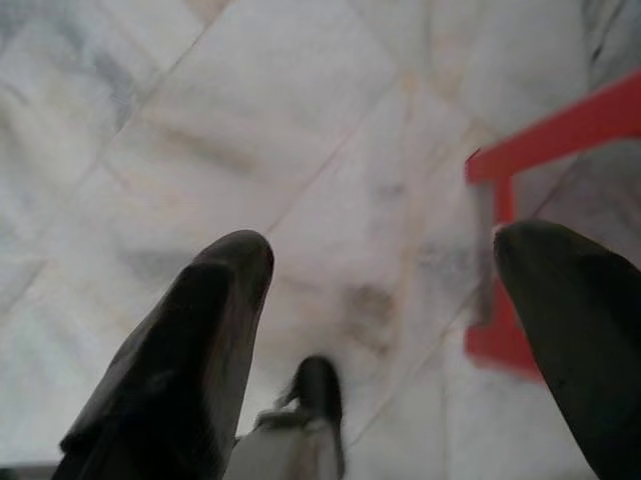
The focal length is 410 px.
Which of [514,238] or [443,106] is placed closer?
[514,238]

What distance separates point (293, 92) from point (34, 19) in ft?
1.665

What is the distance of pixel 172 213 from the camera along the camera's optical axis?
68.4 centimetres

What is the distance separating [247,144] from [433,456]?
0.573 metres

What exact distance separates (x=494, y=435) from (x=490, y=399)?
0.174 ft

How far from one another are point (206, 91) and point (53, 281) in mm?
422

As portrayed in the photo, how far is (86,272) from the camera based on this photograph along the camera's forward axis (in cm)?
69.3

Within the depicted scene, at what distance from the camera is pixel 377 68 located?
0.664 metres

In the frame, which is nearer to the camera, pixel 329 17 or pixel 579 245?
pixel 579 245

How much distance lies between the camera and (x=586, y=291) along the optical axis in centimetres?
6.7

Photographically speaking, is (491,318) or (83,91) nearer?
(491,318)

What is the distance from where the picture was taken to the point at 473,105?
644 millimetres

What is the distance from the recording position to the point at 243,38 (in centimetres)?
69.2

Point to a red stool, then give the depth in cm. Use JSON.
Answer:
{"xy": [504, 202], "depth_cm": 53.6}

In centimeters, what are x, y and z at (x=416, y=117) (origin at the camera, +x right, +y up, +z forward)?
(15.4, 19.5, 65.2)

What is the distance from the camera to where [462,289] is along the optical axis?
0.624m

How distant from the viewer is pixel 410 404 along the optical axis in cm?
62.0

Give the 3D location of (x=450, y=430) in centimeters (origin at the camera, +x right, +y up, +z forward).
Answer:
(19.7, -29.2, 61.5)
